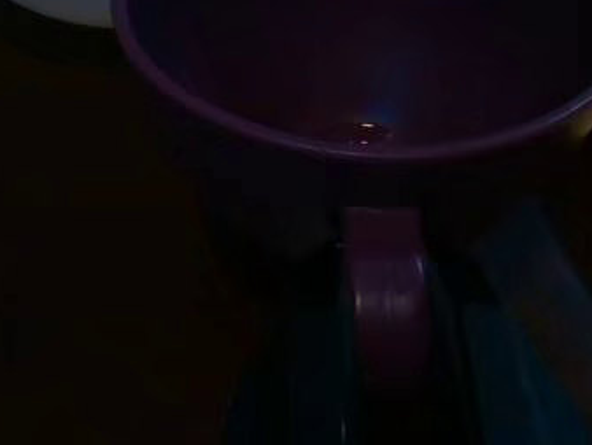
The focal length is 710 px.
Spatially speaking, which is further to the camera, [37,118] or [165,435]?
[37,118]

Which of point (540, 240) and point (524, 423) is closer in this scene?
point (524, 423)

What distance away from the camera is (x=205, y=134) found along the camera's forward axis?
10.9cm

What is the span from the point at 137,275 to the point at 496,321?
107 millimetres

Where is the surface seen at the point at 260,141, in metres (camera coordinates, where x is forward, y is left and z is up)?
(0.104, 0.005, 0.012)

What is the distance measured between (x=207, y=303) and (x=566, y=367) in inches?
3.13

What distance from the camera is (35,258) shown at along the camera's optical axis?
17.5 cm

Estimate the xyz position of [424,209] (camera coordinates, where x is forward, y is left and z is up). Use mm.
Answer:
(110, -20, 2)

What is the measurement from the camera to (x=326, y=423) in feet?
0.235

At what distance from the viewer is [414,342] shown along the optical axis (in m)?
0.091

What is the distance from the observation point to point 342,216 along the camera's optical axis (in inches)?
4.30

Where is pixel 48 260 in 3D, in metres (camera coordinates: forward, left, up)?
(0.175, 0.061, -0.009)

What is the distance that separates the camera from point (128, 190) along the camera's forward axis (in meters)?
0.190

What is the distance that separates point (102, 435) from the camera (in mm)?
144

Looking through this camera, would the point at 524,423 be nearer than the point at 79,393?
Yes

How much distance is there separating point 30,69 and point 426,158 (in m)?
0.165

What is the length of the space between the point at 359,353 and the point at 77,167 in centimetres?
12.9

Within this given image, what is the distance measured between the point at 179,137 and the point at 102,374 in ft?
0.204

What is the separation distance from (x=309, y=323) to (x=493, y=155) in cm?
4.2

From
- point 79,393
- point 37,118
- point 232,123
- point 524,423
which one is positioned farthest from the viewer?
point 37,118

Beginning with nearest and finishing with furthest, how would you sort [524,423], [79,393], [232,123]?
[524,423], [232,123], [79,393]

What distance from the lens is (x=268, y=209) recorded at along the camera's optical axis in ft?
0.388

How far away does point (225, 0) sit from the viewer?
0.525ft
